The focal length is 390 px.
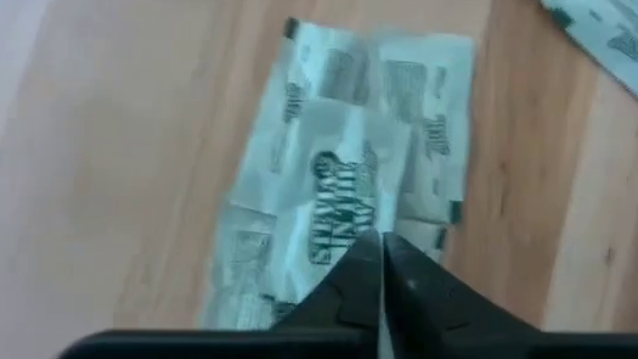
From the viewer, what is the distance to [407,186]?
0.122m

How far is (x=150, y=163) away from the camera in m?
0.123

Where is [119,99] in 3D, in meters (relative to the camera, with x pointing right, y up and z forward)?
(-0.060, 0.024, 0.124)

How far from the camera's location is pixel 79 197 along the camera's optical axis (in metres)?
0.122

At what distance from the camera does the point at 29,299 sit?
0.391ft

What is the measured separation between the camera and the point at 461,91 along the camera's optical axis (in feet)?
0.418

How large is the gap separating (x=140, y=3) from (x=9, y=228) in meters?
0.077

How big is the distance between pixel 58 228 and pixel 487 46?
0.479ft

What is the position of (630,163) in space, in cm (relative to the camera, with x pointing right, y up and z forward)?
(10.8, 0.6, 12.7)

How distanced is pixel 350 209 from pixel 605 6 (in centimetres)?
11.4

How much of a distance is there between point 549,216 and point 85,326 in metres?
0.148

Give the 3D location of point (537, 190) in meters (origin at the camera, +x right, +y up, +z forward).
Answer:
(0.073, -0.004, 0.125)

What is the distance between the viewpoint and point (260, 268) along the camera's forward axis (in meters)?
0.118

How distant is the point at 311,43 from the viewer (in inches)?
5.01

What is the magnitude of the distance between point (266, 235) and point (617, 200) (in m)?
0.118

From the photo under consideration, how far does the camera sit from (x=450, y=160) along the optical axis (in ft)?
0.411

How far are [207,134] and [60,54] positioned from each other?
0.050 metres

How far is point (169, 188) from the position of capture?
0.123m
